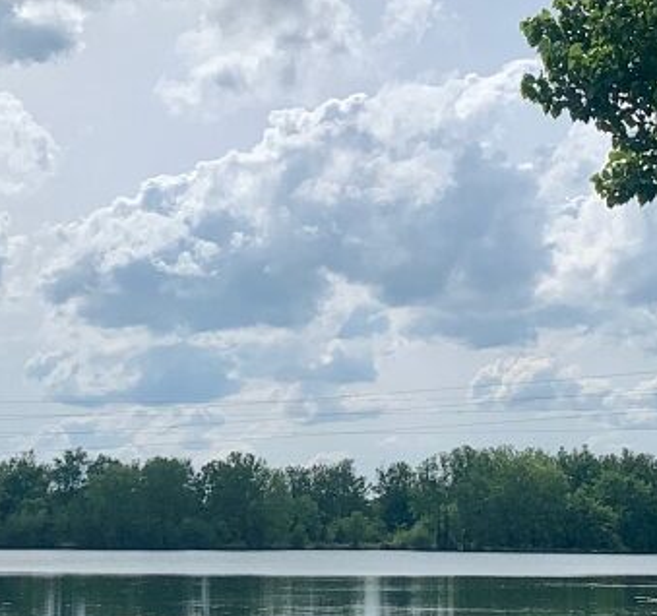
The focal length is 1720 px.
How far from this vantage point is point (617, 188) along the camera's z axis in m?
21.0

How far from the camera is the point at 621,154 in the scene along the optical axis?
21072mm

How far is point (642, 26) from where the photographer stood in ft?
67.6

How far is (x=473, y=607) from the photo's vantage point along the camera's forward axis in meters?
79.8

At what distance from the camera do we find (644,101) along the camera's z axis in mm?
21123

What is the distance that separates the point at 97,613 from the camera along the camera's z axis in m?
69.6

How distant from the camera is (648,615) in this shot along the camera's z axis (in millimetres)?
73710
